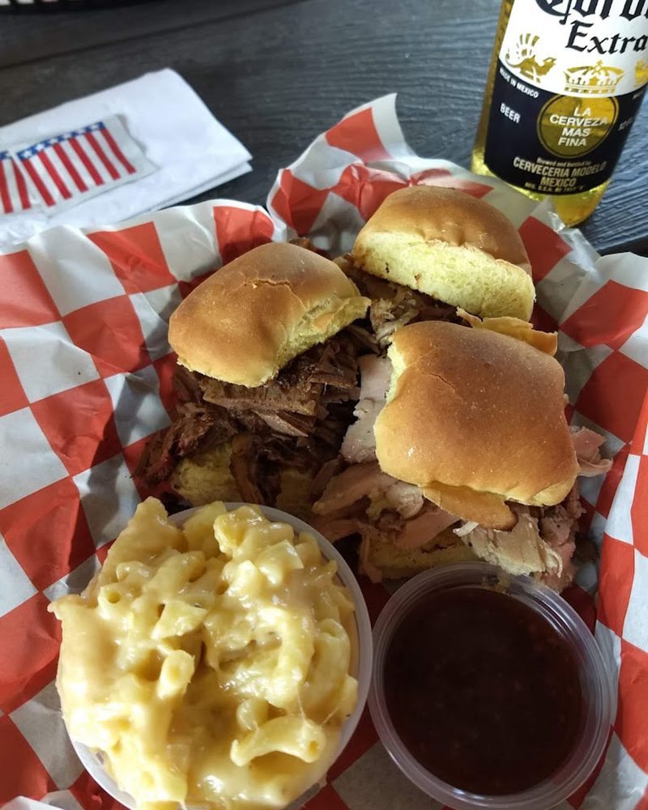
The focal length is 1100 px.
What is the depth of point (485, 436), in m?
0.300
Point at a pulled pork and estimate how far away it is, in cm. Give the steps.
Position in the image: (263, 419)
Opposite edges: (135, 473), (355, 385)
Span in pixels = sqrt((355 - 135)^2 + (473 - 385)^2) = 237 px
Physical span ≈ 7.3 cm
Distance = focal length * physical span / span in pixels = 1100 * 7.3 / 237 = 33.9 cm
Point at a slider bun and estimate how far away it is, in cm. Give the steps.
Position in the image: (475, 421)
Opposite edges: (394, 334), (556, 502)
Span in pixels = sqrt((556 - 394)^2 + (502 - 334)^2) = 233 px
Physical span ≈ 6.5 cm
Distance = focal length * physical span / span in pixels = 1100 * 6.5 / 233 = 30.7 cm
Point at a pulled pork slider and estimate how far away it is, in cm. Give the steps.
Position in the image: (464, 454)
Opposite edges: (396, 575), (532, 330)
Span in pixels = sqrt((532 - 396)^2 + (575 - 330)^2) = 280 px
Physical span ≈ 7.9 cm
Distance = focal length * physical span / span in pixels = 1100 * 7.9 / 280 = 31.0 cm
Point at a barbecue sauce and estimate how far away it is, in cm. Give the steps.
Position in the image: (482, 691)
Opposite edges: (419, 602), (545, 777)
Span in pixels = sqrt((545 - 419)^2 + (777 - 602)^2) = 216 px
Physical span ≈ 6.2 cm
Distance = focal length * physical span / span in pixels = 1100 * 6.2 / 216 = 31.6 cm
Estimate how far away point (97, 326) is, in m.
0.355
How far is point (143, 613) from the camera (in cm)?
28.1
